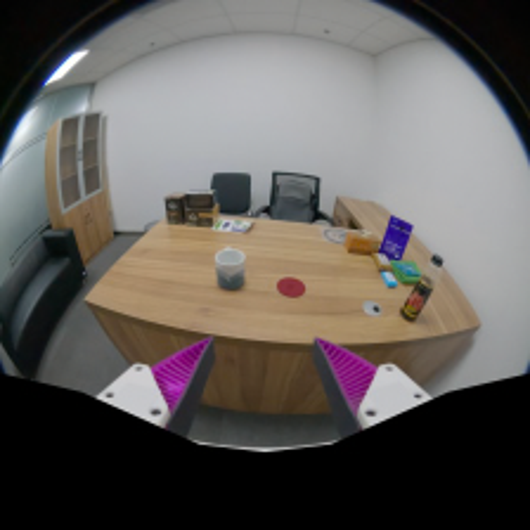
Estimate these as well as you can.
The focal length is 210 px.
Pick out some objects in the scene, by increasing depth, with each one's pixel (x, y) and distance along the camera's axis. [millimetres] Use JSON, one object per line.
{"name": "dark sauce bottle", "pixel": [431, 273], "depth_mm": 446}
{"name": "gray white mug", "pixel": [230, 266], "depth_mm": 567}
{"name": "red round coaster", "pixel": [292, 287], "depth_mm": 645}
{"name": "blue white small box", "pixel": [389, 280], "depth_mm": 675}
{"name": "green packet", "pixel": [408, 273], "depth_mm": 712}
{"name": "purple box", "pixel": [398, 233], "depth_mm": 786}
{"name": "orange box", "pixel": [356, 240], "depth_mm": 830}
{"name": "brown black box", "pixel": [195, 197], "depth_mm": 893}
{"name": "brown black box", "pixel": [176, 202], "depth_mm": 918}
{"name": "brown black box", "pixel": [192, 216], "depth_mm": 945}
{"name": "wooden cabinet", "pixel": [344, 216], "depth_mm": 1516}
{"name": "black office chair", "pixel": [294, 197], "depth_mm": 1581}
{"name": "black office chair", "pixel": [233, 190], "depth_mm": 1824}

